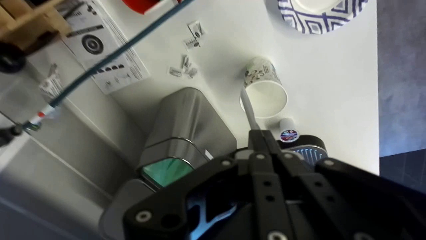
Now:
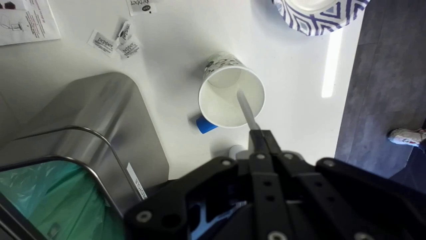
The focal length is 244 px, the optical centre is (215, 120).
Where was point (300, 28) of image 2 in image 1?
[312, 31]
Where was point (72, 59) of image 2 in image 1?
[160, 86]
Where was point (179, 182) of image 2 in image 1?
on the gripper
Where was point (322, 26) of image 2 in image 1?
[332, 23]
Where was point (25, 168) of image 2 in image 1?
[155, 162]
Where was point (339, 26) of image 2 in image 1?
[347, 20]
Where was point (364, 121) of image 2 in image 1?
out of view
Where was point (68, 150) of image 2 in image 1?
[173, 153]
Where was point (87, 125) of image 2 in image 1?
[179, 134]
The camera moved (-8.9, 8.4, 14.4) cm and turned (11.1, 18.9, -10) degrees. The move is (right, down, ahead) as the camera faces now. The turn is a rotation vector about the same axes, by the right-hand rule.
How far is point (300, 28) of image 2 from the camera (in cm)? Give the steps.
Same point in image 1: (312, 31)
Lens distortion: small
With the camera's turn undone = (312, 31) rotated by (-11.1, -18.9, 10) degrees = (233, 96)
Shift in y = 96 − 28 = 68 px
Pixels from centre = 96 − 120 = -24 px
Depth = (focal length × move down − pixels from centre × move ahead) ÷ shift = (244 × 8.4 − (-24) × 14.4) ÷ 68 = (2049.6 − (-345.6)) ÷ 68 = 2395.2 ÷ 68 = 35.2 cm
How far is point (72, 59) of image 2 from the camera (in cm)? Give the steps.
Same point in image 1: (160, 86)
Lens distortion: small
With the camera's turn undone = (160, 86) rotated by (-11.1, -18.9, 10) degrees = (70, 114)
Shift in y = 114 − 59 = 55 px
Pixels from centre = 114 − 120 = -6 px
Depth = (focal length × move down − pixels from centre × move ahead) ÷ shift = (244 × 8.4 − (-6) × 14.4) ÷ 55 = (2049.6 − (-86.4)) ÷ 55 = 2136 ÷ 55 = 38.8 cm
